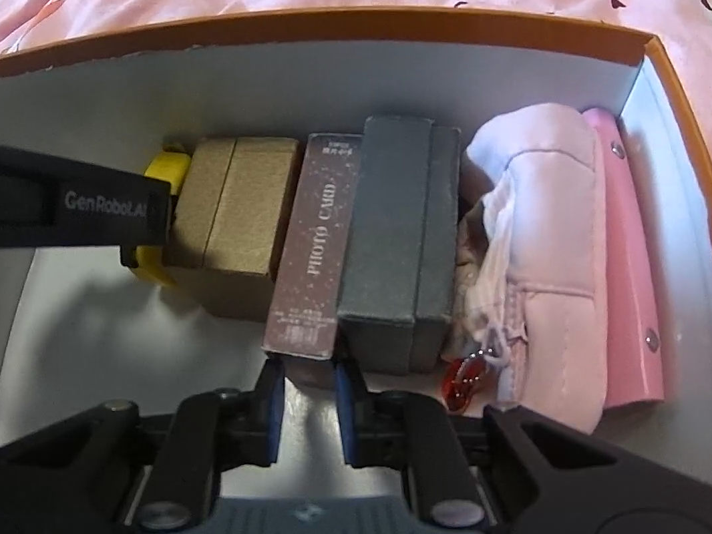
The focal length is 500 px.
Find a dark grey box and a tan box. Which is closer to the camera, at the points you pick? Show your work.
Dark grey box: pixel (395, 301), depth ≈ 14.3 cm
Tan box: pixel (228, 231), depth ≈ 18.4 cm
Comparison: 14.3 < 18.4
Closer to the camera: dark grey box
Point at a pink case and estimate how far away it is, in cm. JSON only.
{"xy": [636, 379], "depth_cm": 11.6}
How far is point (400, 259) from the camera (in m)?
0.149
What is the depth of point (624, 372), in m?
0.120
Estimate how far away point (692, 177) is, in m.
0.107
